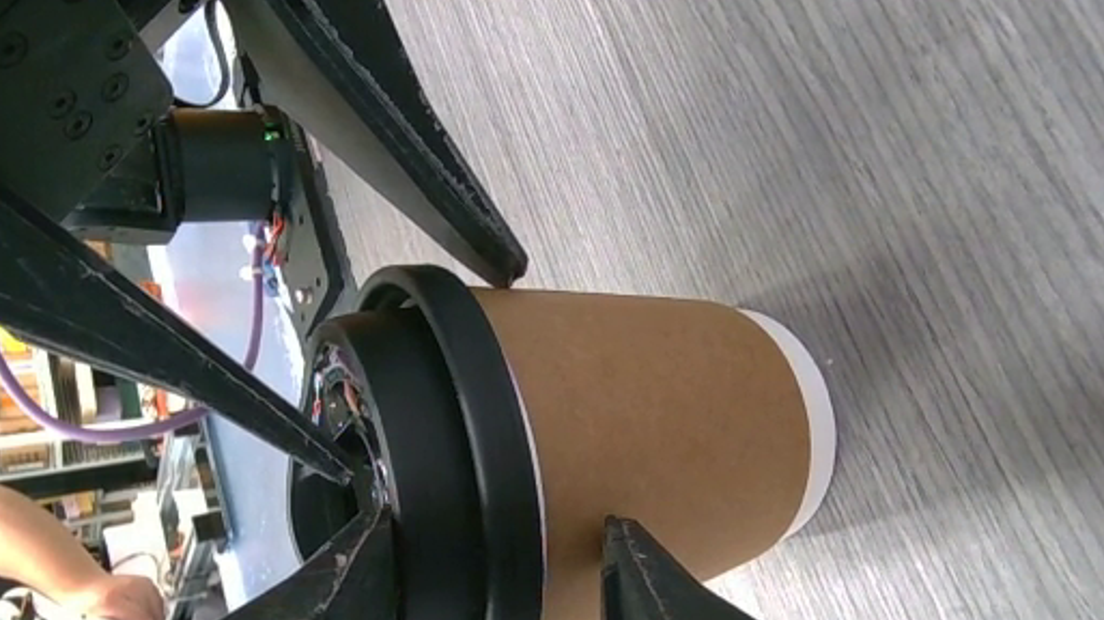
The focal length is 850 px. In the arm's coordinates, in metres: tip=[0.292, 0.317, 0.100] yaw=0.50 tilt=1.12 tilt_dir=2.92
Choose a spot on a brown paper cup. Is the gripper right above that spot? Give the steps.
Brown paper cup: pixel (678, 412)
Going straight down, the gripper lands at: (774, 476)
Error right in the picture ≈ 0.004 m
Error up in the picture ≈ 0.018 m
Picture right, in the arm's axes = (cos(yaw), sin(yaw)) = (cos(0.50), sin(0.50)) = (0.878, 0.479)
Picture up, in the arm's axes = (-sin(yaw), cos(yaw)) = (-0.479, 0.878)
Move = error right × picture right + error up × picture up = 0.004 × (0.878, 0.479) + 0.018 × (-0.479, 0.878) = (-0.005, 0.018) m
New position = tip + move = (0.292, 0.317) + (-0.005, 0.018) = (0.287, 0.335) m
Distance to move = √((-0.005)² + 0.018²) = 0.019 m
Lined up (within 0.02 m)? 0.019 < 0.02, so yes
